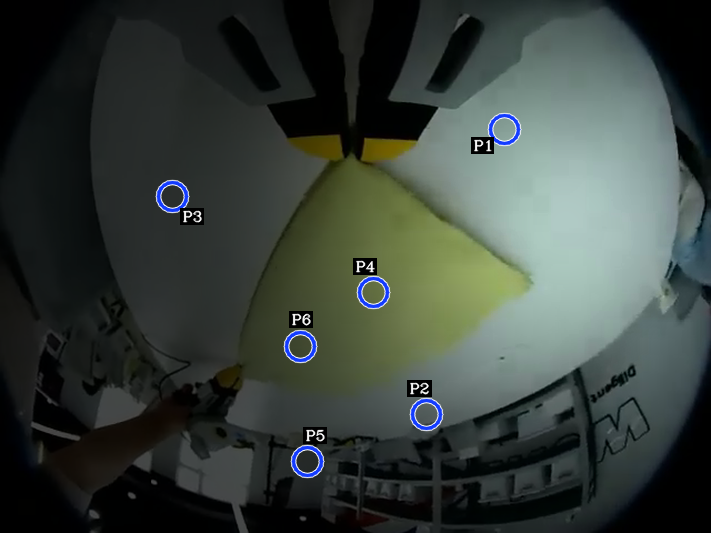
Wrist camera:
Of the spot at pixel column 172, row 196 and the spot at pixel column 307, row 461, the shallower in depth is the spot at pixel column 172, row 196.
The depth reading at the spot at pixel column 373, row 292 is 7.3 in.
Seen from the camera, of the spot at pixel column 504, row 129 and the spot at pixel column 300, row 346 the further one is the spot at pixel column 300, row 346.
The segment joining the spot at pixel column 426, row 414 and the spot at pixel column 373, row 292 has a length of 24.8 in.
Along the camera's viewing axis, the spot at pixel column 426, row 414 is 23.3 in out.
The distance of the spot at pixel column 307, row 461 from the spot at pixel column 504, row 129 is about 225.8 in.
